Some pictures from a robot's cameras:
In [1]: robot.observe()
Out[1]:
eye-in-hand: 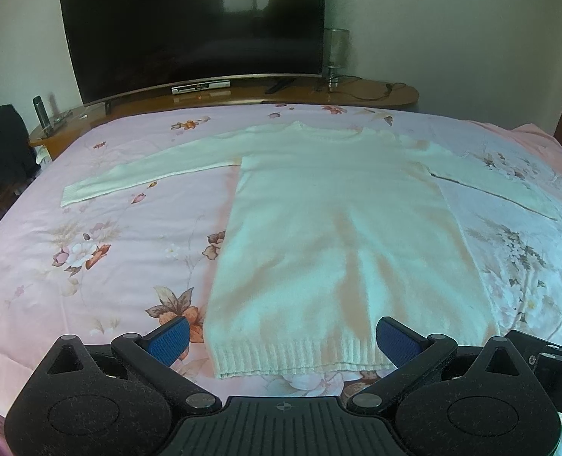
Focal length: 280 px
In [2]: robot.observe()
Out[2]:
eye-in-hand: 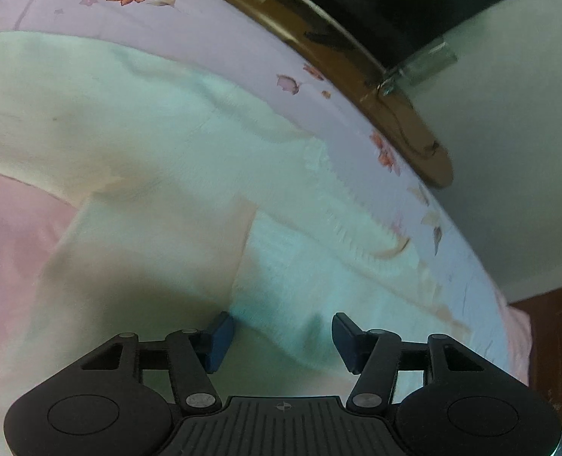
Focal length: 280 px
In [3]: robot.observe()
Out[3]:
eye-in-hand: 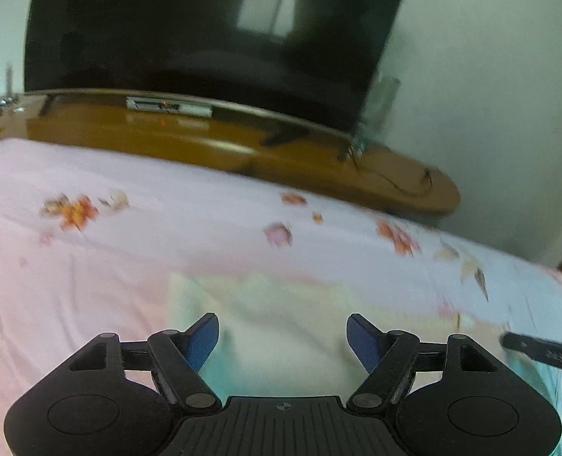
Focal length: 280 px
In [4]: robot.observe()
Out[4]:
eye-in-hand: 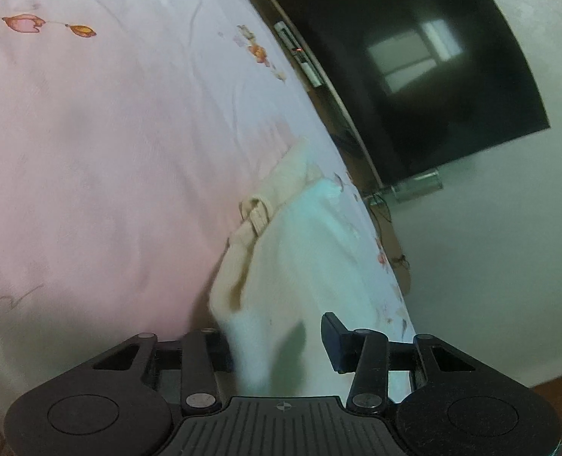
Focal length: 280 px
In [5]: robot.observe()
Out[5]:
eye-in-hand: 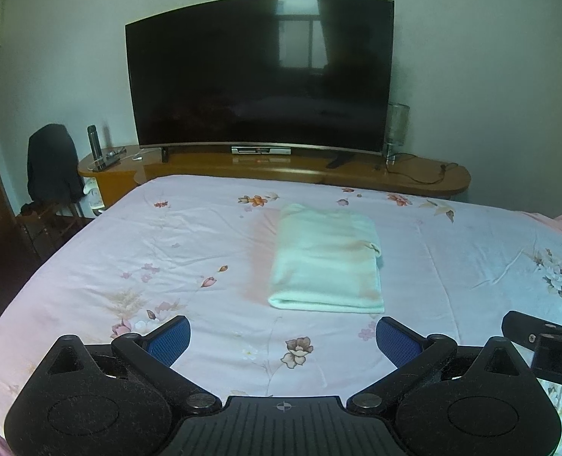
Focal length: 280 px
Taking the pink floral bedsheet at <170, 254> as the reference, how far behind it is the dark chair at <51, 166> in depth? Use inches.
45.2 inches
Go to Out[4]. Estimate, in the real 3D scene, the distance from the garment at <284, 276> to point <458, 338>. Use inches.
65.1 inches
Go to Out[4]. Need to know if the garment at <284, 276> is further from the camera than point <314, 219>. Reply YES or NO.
NO
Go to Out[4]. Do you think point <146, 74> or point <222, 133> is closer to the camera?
Point <146, 74>
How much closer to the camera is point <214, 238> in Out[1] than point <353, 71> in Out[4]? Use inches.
15.8 inches
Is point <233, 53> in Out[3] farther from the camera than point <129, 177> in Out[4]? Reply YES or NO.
YES
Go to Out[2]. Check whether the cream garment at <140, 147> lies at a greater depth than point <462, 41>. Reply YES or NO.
NO
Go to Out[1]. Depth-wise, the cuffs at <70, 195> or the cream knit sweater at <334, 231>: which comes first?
The cream knit sweater
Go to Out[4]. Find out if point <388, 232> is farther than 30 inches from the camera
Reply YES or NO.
YES
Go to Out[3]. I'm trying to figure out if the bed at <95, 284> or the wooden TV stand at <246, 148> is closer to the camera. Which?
The bed
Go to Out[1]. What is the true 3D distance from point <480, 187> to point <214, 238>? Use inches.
21.3 inches
